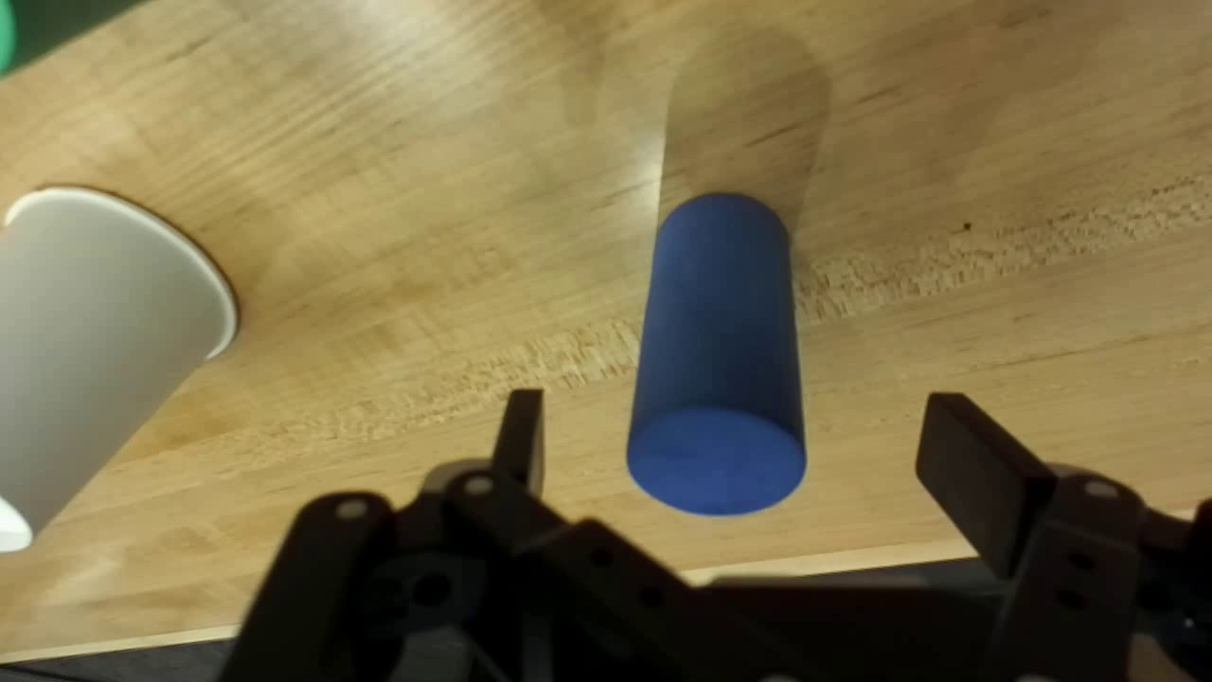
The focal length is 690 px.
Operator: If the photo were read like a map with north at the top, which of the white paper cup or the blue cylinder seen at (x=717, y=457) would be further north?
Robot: The white paper cup
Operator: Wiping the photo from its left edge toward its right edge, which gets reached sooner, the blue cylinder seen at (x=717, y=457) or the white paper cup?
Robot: The white paper cup
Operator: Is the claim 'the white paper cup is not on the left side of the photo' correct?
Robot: No
